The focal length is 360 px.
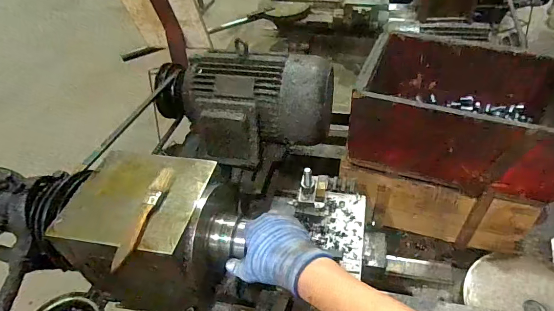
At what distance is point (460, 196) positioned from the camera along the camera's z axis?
0.63 meters

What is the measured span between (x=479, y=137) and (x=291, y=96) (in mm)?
346

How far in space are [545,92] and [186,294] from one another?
2.496 feet

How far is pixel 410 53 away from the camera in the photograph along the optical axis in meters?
0.76

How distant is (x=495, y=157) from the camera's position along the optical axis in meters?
0.55

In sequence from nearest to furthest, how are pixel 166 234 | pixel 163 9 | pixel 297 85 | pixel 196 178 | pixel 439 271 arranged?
pixel 166 234, pixel 196 178, pixel 439 271, pixel 297 85, pixel 163 9

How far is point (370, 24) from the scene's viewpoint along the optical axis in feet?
3.76

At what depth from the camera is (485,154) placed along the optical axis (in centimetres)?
55.3

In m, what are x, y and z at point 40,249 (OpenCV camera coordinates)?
(-0.343, 0.137, 0.552)

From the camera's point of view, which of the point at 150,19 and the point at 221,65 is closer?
the point at 221,65

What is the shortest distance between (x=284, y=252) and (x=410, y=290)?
280 millimetres

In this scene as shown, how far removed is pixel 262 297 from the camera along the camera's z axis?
0.54m

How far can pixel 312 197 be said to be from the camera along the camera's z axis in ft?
1.79

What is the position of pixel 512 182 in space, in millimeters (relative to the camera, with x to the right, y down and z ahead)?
(384, 44, 561)

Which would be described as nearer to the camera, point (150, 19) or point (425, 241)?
point (425, 241)

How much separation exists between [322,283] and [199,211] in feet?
0.63

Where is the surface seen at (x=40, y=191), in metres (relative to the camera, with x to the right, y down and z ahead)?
(-0.354, 0.054, 0.571)

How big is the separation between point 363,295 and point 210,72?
1.863 ft

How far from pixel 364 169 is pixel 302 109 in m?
0.17

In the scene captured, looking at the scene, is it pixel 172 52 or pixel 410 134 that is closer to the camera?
pixel 410 134

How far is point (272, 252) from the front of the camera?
1.374 feet

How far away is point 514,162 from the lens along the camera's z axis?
0.54m

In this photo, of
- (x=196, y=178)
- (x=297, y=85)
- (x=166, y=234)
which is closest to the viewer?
(x=166, y=234)
